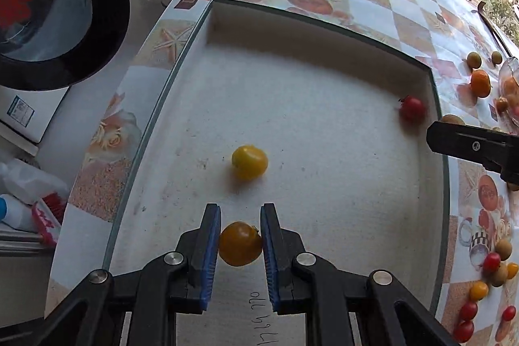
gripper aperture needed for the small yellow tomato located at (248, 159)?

Edge to edge, the small yellow tomato located at (248, 159) spans 2.0 cm.

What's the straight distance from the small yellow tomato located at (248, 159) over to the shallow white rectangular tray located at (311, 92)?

In the real scene, the small yellow tomato located at (248, 159) and the shallow white rectangular tray located at (311, 92) are separated by 8.4 cm, point to point.

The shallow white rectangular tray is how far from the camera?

Judging by eye, the shallow white rectangular tray is 18.9 cm from the camera.

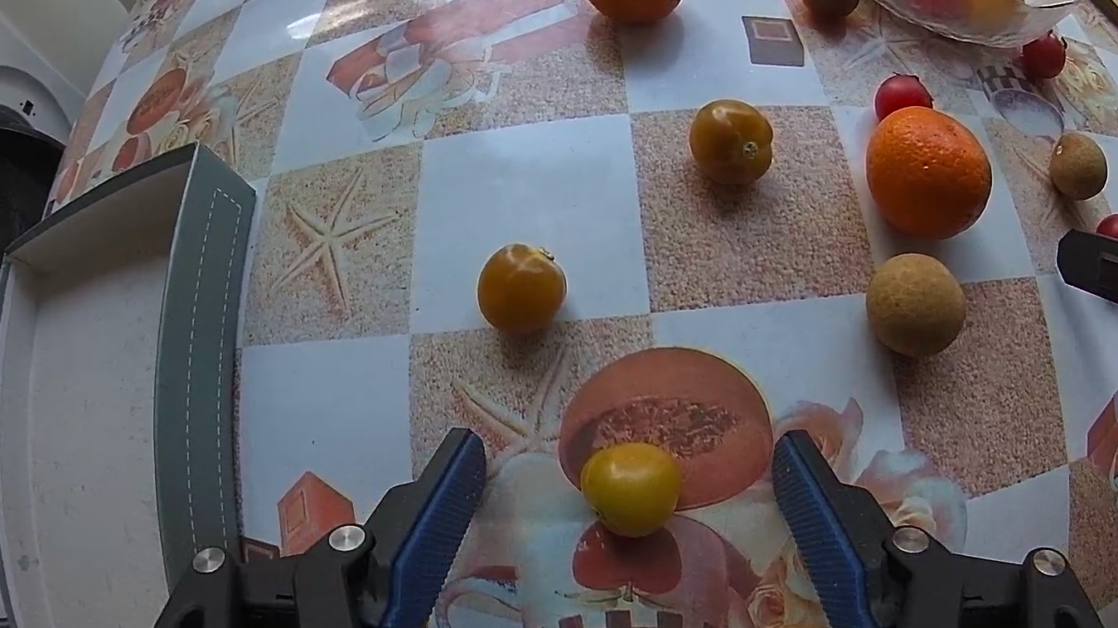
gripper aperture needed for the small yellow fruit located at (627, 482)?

Edge to edge, the small yellow fruit located at (627, 482) spans 2.2 cm.

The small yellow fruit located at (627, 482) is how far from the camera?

Judging by eye, the small yellow fruit located at (627, 482) is 10.5 cm from the camera.

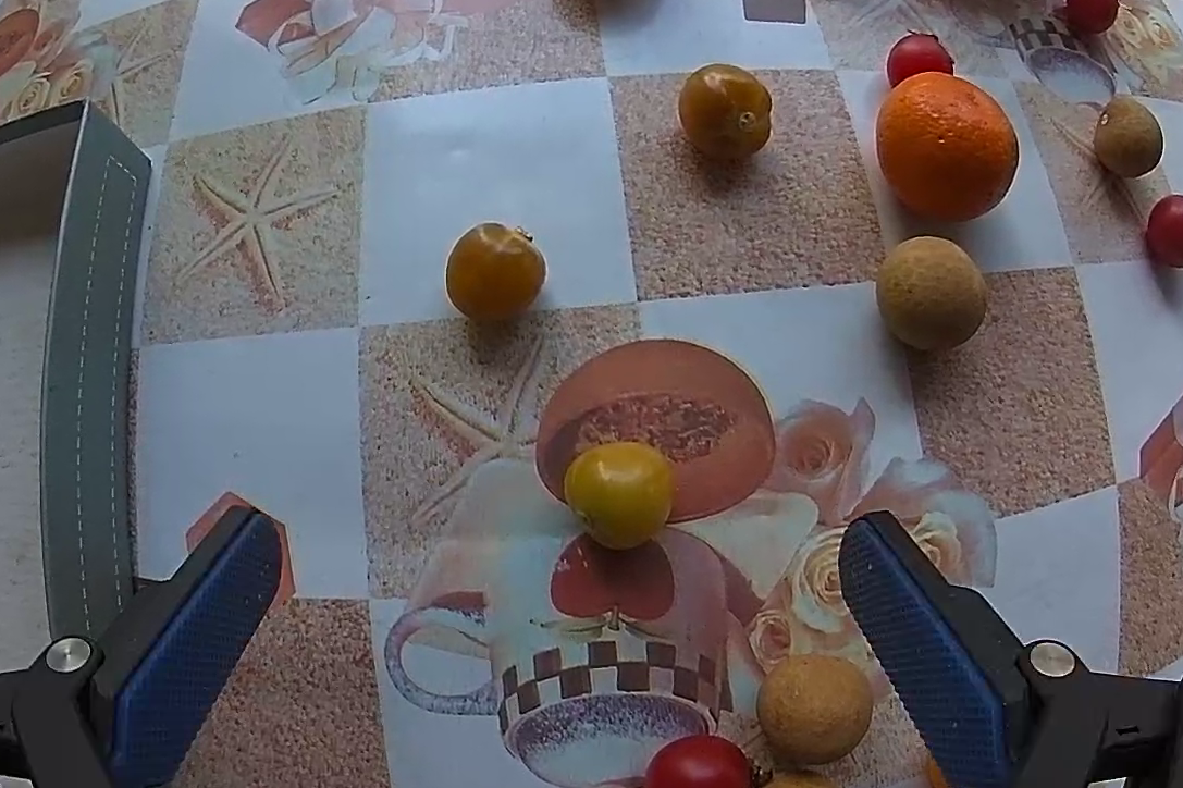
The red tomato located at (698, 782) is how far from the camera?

Judging by eye, the red tomato located at (698, 782) is 10.9 cm from the camera.

